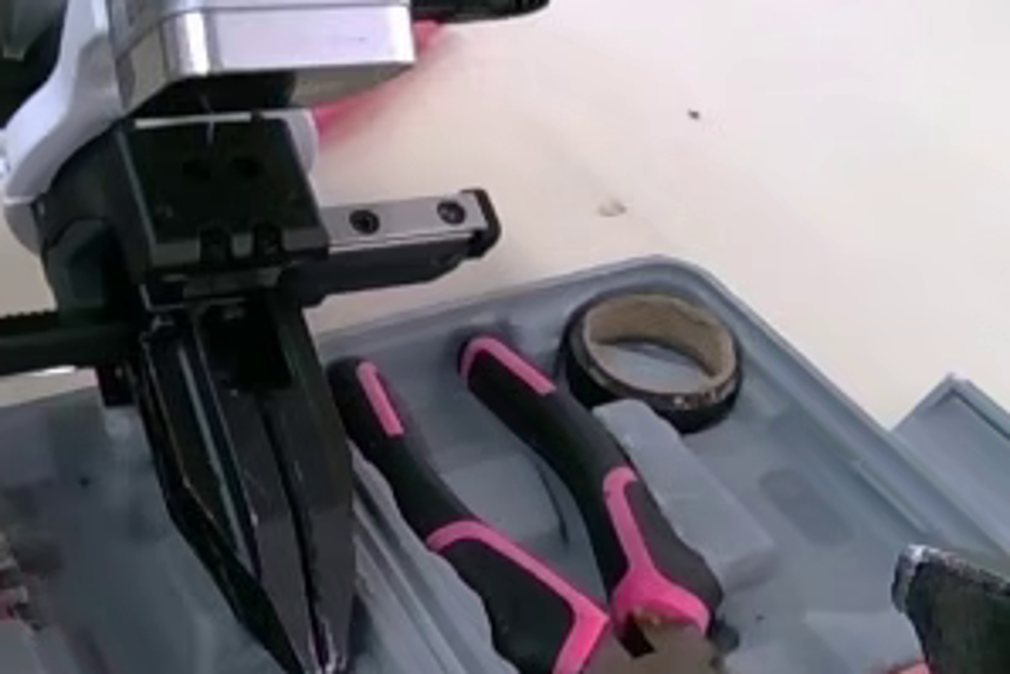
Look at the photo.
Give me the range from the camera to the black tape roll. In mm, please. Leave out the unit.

331

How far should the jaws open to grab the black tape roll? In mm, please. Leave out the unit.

42

